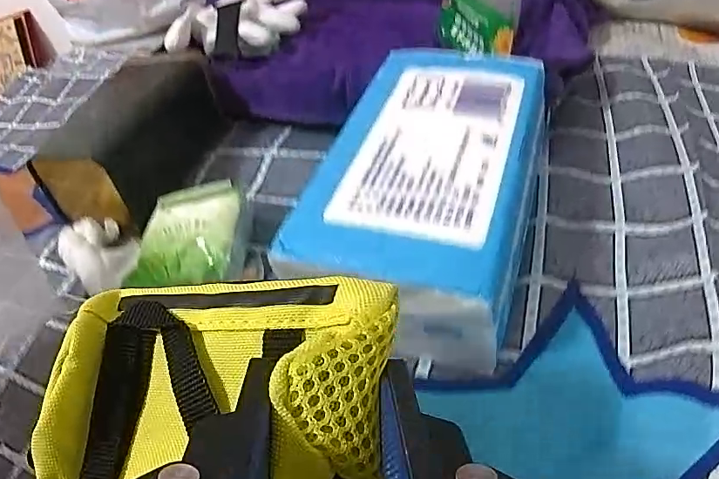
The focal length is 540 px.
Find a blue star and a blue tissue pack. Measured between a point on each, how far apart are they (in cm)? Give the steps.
Blue star: pixel (594, 437), depth ≈ 17.4 cm
Blue tissue pack: pixel (420, 193), depth ≈ 20.8 cm
Difference in the image plane ≈ 11.2 cm
Depth difference = 20.8 - 17.4 = 3.4 cm
Distance = sqrt(difference in the image plane^2 + depth difference^2) = sqrt(11.2^2 + 3.4^2) = 11.7 cm
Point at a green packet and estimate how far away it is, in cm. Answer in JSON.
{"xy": [469, 24], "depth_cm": 34.6}
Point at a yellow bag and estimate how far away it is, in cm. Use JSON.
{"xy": [323, 335], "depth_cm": 11.3}
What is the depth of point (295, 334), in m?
0.130
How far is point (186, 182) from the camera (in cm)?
34.2
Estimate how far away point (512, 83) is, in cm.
24.6
